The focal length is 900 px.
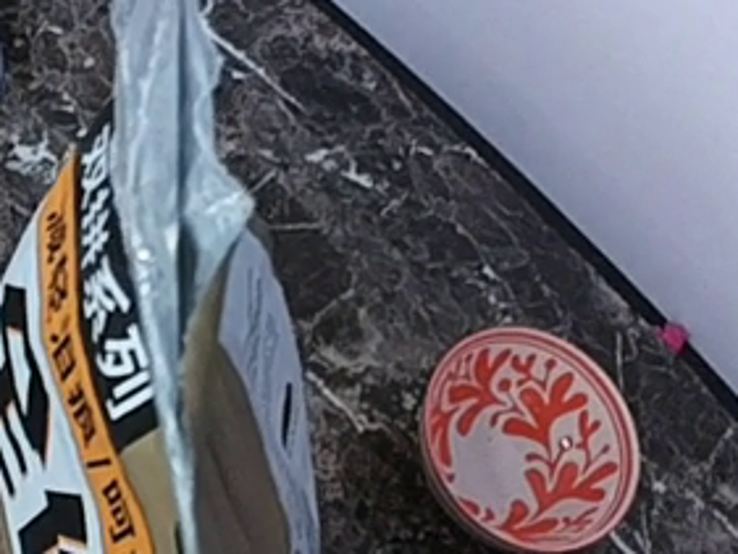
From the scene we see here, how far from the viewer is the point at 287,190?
0.52 m

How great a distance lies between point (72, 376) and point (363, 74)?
475 mm

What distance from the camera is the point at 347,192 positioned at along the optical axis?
0.53 m

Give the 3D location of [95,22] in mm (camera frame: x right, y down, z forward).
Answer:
(-175, -168, 552)

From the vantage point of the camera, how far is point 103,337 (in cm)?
14.1

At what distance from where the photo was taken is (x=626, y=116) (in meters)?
0.54

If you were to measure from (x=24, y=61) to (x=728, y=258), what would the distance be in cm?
45.0

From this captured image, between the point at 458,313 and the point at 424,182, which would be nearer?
the point at 458,313

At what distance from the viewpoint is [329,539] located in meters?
0.41

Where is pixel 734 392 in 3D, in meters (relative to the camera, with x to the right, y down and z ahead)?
(0.246, 0.074, 0.569)

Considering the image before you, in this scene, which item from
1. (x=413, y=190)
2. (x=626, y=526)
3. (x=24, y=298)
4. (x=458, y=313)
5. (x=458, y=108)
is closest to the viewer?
(x=24, y=298)

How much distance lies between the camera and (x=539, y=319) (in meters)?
0.53

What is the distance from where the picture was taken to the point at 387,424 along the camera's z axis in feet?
1.50

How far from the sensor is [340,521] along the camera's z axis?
0.42 metres

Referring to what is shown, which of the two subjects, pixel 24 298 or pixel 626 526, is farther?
pixel 626 526

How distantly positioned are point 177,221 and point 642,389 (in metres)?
0.47

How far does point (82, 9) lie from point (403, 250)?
264mm

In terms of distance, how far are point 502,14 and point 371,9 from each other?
0.11 meters

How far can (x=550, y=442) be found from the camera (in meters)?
0.46

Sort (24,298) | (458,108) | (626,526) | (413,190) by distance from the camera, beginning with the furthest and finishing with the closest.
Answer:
1. (458,108)
2. (413,190)
3. (626,526)
4. (24,298)

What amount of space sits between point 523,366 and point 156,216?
14.78 inches

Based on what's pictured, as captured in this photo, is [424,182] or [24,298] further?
[424,182]

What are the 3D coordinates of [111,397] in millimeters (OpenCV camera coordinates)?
(-41, 19, 139)
